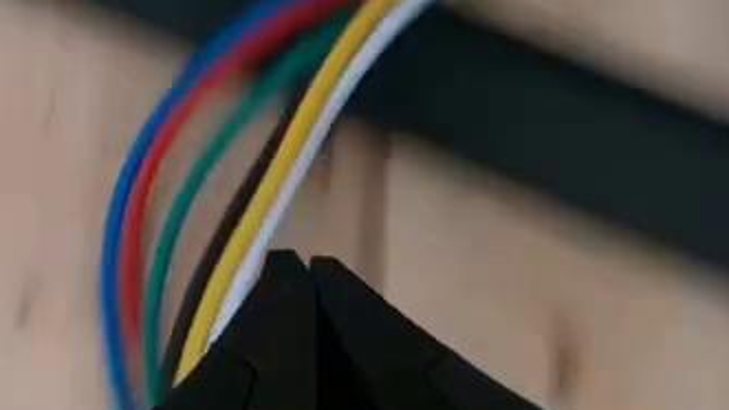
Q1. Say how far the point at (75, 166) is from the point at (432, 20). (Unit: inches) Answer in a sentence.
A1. The Euclidean distance from the point at (75, 166) to the point at (432, 20) measures 4.6 inches.

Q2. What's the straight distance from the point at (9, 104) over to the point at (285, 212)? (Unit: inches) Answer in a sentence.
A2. Measured in 3D, the distance from the point at (9, 104) to the point at (285, 212) is 3.5 inches.

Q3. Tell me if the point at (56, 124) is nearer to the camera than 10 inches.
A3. Yep.

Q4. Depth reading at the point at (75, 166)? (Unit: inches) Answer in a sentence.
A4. The camera sees the point at (75, 166) at a depth of 7.8 inches.

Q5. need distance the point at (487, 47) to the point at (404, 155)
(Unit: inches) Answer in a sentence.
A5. Between the point at (487, 47) and the point at (404, 155), the distance is 1.7 inches.

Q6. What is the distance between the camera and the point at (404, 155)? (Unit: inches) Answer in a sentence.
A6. The distance between the lens and the point at (404, 155) is 8.4 inches.

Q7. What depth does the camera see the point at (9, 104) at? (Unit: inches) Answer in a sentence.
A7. From the lens, the point at (9, 104) is about 7.9 inches away.

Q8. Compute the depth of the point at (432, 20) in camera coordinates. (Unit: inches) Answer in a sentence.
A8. Measured from the camera, the point at (432, 20) is 8.8 inches away.

